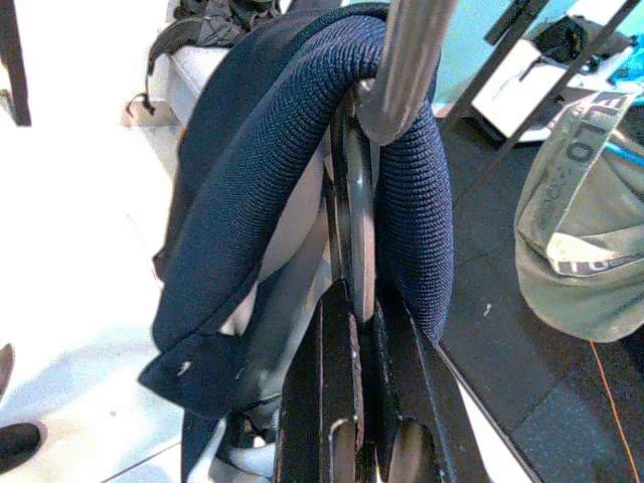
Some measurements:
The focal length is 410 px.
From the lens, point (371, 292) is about 8.4 centimetres away.
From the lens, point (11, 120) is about 107.1 centimetres away.
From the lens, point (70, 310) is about 84.1 centimetres away.
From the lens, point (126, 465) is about 72.2 centimetres away.
